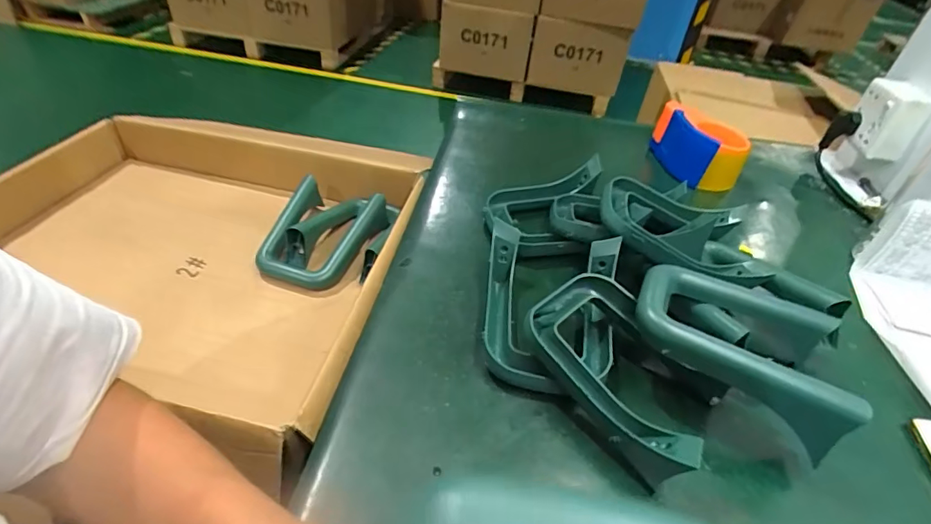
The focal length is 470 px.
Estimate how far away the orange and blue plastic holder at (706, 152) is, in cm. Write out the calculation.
Endpoints: (652, 130), (741, 172)
True span ≈ 14.4 cm
Span in the image = √((741 − 652)² + (172 − 130)²) = 98 px
Depth = focal length × true span / span in the image = 470 × 14.4 / 98 = 69.1 cm
